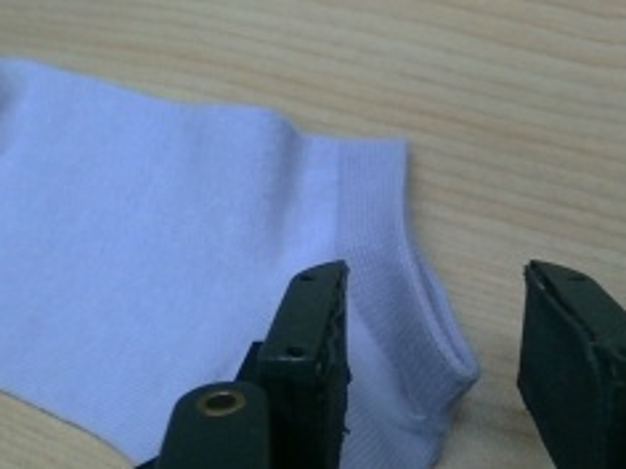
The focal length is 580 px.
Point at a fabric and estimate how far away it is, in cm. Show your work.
Pixel: (75, 223)
Opposite edges: (52, 412), (227, 105)
Span in pixels = sqrt((227 - 52)^2 + (412 - 105)^2) = 353 px
Physical span ≈ 8.1 cm
Distance from the camera = focal length * physical span / span in pixels = 580 * 8.1 / 353 = 13.3 cm
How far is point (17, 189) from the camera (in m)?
0.144
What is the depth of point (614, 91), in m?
0.149
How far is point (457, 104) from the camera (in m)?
0.150
